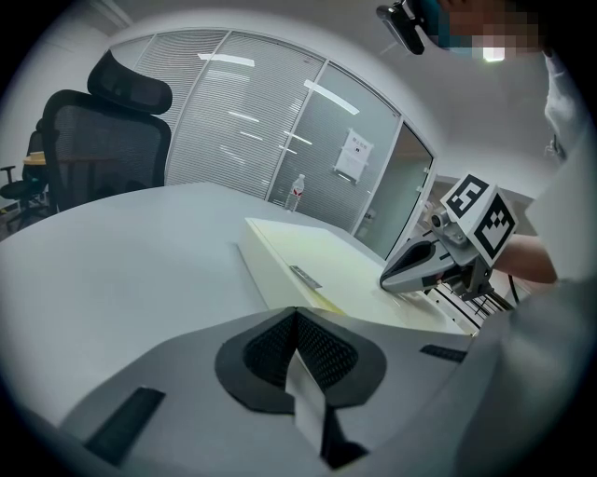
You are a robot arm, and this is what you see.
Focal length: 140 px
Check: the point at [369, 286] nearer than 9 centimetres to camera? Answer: no
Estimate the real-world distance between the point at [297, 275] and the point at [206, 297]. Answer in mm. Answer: 102
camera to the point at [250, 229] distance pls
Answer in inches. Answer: 8
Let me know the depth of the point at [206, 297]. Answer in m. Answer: 0.13
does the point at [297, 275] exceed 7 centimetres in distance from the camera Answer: yes
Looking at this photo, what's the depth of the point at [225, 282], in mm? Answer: 160
